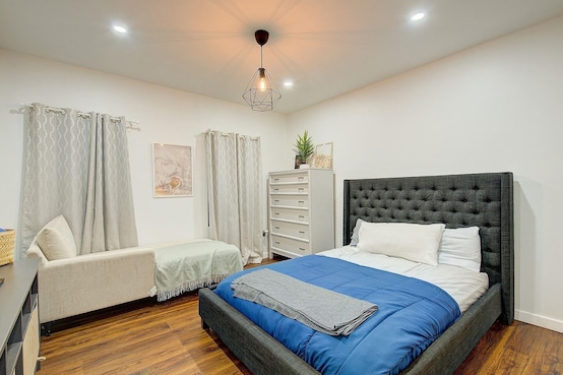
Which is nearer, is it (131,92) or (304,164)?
(131,92)

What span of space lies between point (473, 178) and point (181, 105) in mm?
3545

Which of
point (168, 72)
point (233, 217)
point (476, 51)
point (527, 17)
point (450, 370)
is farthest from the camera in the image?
point (233, 217)

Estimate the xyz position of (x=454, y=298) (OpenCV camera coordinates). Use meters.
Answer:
(1.18, 0.76, 1.82)

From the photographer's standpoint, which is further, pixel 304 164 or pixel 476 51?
pixel 304 164

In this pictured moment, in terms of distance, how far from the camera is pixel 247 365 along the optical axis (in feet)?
5.27

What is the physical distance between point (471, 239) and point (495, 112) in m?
1.19

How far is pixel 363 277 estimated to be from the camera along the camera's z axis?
80.6 inches

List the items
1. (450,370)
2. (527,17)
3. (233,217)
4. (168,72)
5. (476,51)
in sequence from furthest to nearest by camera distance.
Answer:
1. (233,217)
2. (168,72)
3. (476,51)
4. (527,17)
5. (450,370)

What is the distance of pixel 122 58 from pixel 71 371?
9.09ft

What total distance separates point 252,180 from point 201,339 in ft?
8.27

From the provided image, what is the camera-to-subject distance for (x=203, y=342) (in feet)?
6.83

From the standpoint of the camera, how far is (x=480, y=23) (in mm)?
2245

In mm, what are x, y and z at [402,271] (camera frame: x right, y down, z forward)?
(1015, 709, 2227)

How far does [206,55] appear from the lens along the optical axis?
8.92 feet

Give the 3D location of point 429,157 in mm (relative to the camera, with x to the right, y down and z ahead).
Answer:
(1611, -327, 2933)

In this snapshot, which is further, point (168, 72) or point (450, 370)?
point (168, 72)

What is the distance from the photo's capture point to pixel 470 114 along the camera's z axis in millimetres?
2637

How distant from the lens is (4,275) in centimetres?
156

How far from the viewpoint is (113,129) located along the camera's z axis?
309cm

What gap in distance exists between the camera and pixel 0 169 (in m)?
2.53

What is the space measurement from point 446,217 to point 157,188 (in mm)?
3363

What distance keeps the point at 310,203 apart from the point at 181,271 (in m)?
1.79
